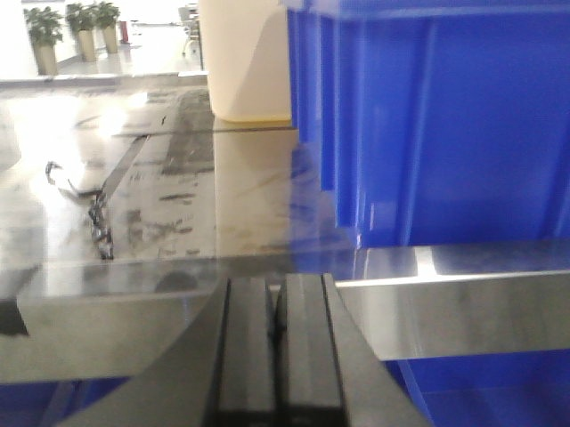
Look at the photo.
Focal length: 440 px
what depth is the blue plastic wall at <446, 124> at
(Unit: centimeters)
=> 25.6 centimeters from the camera.
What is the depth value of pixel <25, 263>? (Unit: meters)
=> Approximately 0.301 meters.
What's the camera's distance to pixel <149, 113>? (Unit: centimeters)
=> I'd estimate 66.4 centimeters.
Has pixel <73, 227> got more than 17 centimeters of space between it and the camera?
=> Yes.
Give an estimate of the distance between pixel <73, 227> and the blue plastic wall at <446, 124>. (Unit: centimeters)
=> About 28.0 centimeters apart.
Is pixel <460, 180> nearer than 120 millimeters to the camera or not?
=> No.
